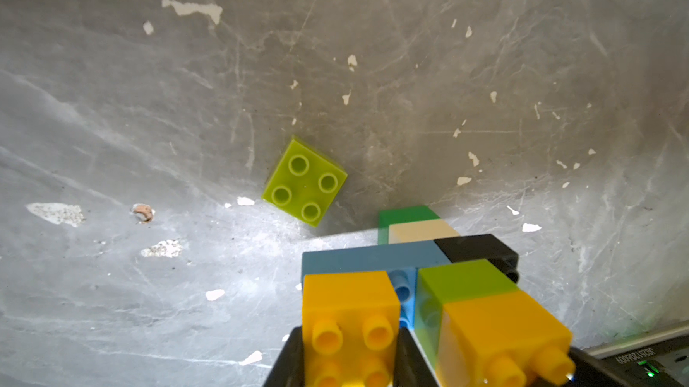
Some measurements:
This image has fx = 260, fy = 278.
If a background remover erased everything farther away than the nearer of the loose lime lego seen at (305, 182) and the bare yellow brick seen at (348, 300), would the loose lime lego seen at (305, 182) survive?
no
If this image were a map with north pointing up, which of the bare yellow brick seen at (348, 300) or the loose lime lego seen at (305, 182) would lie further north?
the loose lime lego
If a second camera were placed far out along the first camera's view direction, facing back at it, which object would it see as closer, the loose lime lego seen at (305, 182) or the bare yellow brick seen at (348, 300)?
the loose lime lego
